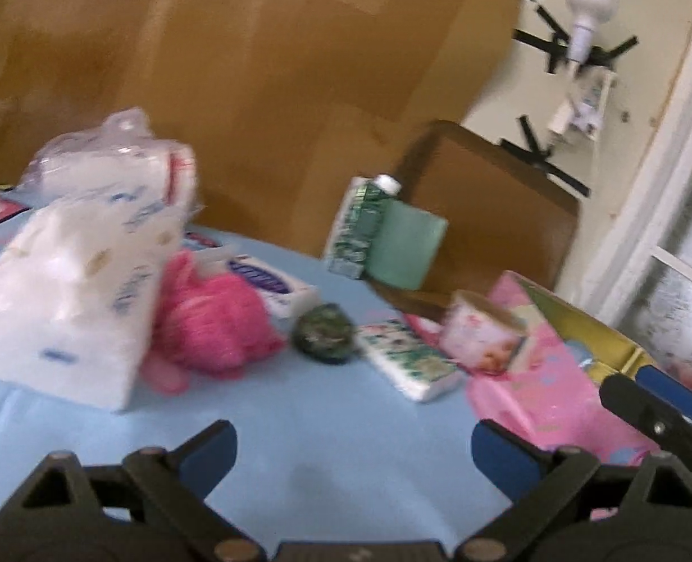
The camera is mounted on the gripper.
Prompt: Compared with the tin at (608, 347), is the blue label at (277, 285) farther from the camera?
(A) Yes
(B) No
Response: (B)

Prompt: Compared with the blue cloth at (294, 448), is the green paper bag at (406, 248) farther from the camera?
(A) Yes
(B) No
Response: (A)

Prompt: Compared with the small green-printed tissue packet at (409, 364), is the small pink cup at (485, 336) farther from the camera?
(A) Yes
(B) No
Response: (A)

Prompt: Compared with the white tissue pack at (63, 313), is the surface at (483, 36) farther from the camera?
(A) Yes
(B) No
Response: (A)

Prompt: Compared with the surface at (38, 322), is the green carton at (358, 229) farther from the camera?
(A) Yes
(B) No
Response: (A)

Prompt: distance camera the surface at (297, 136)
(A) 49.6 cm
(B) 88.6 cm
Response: (A)

